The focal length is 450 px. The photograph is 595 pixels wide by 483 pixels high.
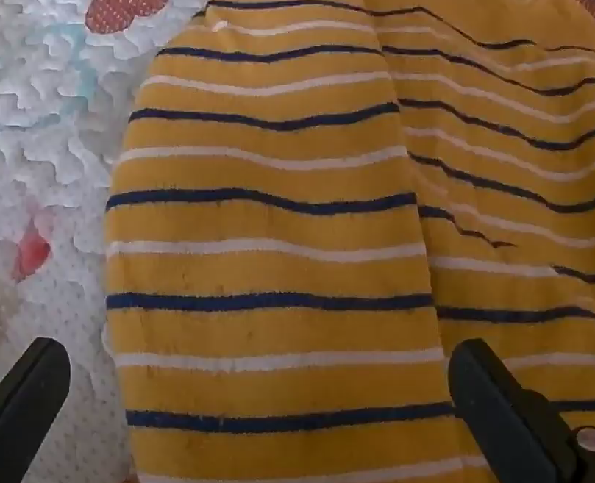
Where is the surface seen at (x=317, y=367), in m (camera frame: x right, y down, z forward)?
(0.007, 0.043, 0.149)

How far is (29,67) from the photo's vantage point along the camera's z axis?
22.6cm

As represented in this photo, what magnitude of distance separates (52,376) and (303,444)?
8.0cm

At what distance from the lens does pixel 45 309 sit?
165 mm

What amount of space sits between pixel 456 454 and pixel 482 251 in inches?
3.47

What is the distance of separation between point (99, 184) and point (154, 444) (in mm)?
122

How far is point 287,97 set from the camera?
0.203 m

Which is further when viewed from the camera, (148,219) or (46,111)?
(46,111)

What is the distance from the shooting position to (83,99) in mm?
220

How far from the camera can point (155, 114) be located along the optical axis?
190 millimetres

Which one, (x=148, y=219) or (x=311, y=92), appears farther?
(x=311, y=92)

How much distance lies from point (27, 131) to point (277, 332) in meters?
0.169

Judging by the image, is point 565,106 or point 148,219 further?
point 565,106

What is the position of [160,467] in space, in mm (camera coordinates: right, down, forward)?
(-42, 73, 126)

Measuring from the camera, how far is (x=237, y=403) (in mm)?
140

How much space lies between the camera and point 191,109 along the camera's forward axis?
0.193 metres

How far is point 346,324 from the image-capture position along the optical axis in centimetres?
15.9
